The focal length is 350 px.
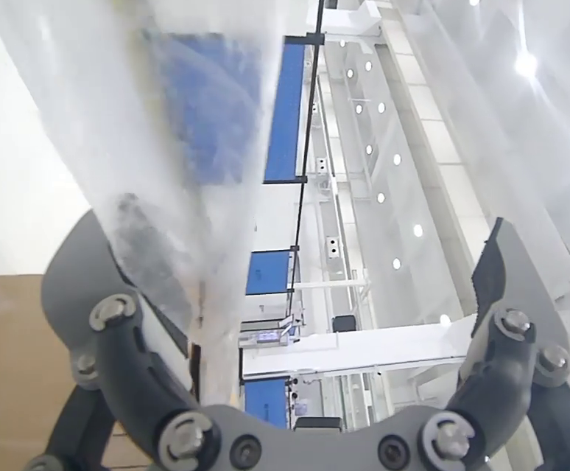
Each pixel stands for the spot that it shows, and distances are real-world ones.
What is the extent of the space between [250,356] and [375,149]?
19.469 ft

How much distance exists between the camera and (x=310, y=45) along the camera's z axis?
218.0 cm

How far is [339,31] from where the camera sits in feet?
29.531

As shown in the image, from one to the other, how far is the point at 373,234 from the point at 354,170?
176.9 cm

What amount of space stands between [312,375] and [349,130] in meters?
6.205

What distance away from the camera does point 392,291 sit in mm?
8478

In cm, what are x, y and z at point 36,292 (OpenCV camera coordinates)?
(-18.4, 4.2, 27.7)

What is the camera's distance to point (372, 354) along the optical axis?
7346 mm

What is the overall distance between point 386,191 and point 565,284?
4.349 meters

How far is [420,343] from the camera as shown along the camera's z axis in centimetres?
735.5

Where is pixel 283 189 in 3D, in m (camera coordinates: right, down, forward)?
(-0.013, -0.457, 3.495)

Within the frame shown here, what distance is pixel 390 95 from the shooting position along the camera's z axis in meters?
9.020

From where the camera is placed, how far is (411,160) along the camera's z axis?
8.730 m

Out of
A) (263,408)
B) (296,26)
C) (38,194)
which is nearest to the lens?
(38,194)

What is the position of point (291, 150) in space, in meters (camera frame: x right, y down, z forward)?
(0.063, -0.741, 3.036)

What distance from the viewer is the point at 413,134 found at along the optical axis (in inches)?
344.38

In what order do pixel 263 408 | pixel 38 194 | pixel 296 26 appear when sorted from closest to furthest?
pixel 38 194 < pixel 296 26 < pixel 263 408

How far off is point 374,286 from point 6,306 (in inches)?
342.55

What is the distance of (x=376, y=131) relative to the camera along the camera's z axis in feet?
29.770

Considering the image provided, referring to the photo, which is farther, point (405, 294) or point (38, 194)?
point (405, 294)

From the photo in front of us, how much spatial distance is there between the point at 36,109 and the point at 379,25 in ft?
35.162

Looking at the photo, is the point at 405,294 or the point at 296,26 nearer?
the point at 296,26
